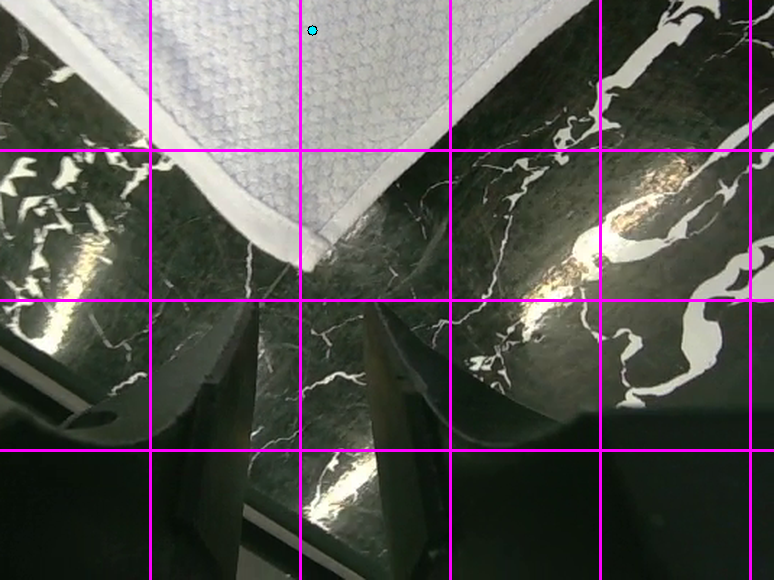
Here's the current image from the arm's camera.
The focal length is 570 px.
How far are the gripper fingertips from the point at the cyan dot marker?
About 3.2 in
